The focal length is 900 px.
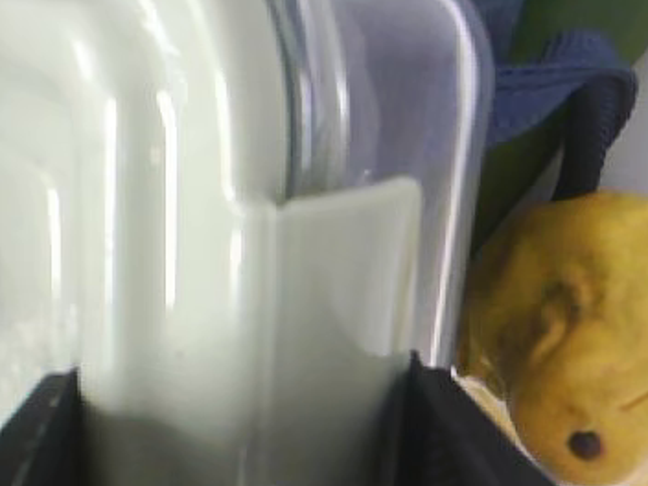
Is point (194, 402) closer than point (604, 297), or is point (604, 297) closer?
point (194, 402)

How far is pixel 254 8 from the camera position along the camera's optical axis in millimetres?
90

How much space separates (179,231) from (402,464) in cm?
4.0

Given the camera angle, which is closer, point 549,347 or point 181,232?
point 181,232

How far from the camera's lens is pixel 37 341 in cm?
11.9

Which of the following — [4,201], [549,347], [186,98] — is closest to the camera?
[186,98]

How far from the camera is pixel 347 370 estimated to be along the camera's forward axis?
4.04 inches

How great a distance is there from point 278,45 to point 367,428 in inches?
1.82

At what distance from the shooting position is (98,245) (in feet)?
0.326

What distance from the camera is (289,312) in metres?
0.095

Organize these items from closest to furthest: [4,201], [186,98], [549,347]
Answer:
[186,98] < [4,201] < [549,347]

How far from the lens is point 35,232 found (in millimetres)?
114

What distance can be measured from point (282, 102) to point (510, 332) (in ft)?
0.474

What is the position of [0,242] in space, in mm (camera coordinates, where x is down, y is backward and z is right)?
(0, -123, -45)

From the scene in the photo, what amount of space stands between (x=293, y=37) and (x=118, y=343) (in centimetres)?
3.9

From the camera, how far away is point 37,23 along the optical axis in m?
0.102

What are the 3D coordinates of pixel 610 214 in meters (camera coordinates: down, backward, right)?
(-0.007, -0.227, 0.069)

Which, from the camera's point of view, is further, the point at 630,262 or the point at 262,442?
the point at 630,262

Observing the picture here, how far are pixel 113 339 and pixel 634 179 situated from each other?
0.197 m

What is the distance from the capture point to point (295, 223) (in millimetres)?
92

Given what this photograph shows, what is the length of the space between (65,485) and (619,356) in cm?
13.5

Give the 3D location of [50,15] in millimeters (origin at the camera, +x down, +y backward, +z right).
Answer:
(-26, -100, -31)

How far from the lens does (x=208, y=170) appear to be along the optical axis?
9.1cm
